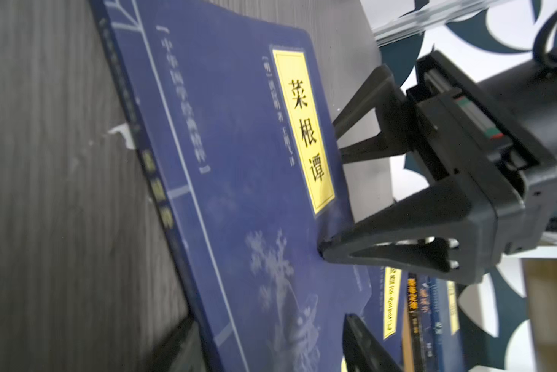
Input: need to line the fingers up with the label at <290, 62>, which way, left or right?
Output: Right
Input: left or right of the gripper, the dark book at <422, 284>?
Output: Right
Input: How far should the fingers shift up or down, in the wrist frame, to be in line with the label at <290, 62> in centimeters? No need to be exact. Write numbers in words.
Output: Up: eight centimetres
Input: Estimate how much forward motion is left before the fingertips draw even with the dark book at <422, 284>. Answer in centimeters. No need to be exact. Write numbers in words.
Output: Eighteen centimetres
